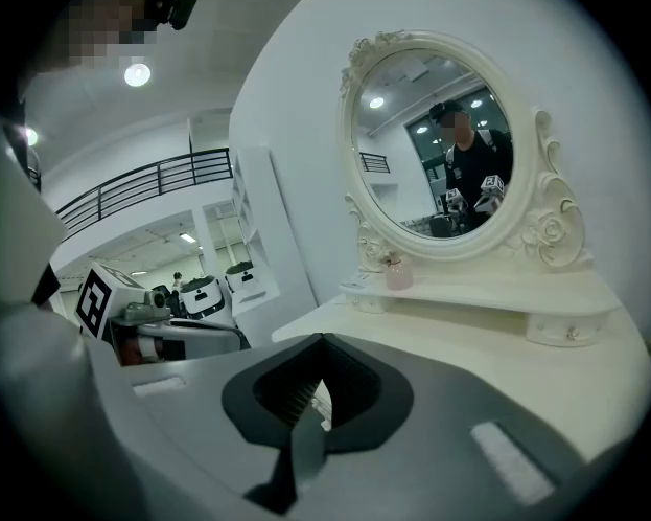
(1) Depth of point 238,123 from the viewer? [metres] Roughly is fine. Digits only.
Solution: 1.7
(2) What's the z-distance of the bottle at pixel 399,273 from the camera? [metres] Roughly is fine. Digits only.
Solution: 0.4
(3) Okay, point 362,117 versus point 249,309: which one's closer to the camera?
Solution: point 362,117
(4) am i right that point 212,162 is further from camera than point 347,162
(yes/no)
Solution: Yes.
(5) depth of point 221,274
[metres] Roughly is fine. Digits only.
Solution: 2.5
